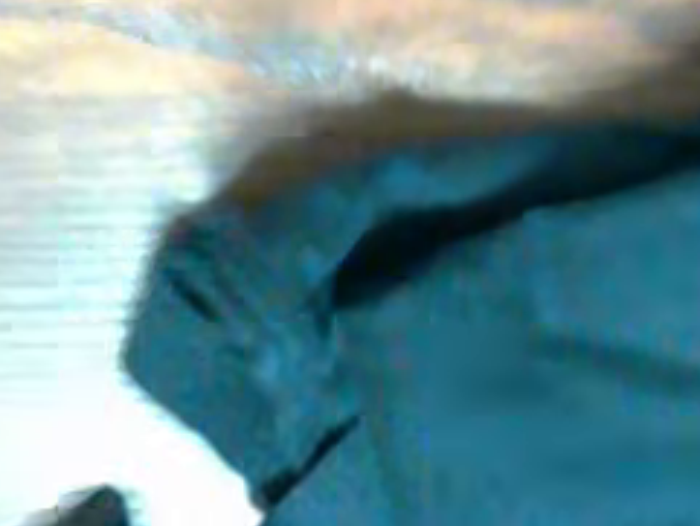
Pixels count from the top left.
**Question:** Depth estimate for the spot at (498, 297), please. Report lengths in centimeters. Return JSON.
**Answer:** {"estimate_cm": 20.4}

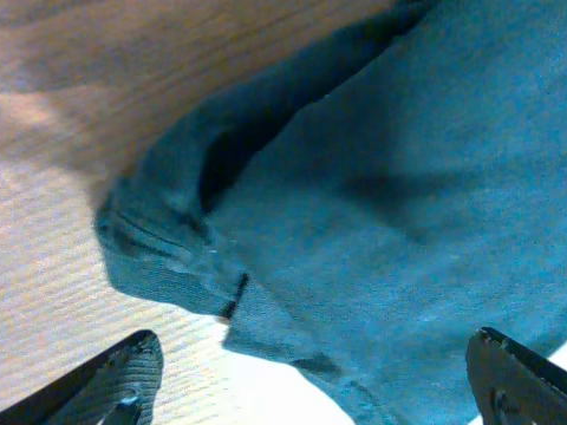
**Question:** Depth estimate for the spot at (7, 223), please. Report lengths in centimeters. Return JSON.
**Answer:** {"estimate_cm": 13.8}

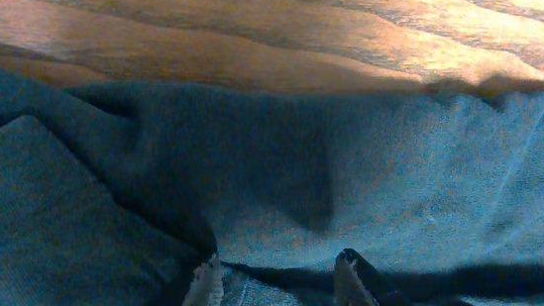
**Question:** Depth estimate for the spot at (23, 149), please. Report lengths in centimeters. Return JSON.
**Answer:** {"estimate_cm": 8.4}

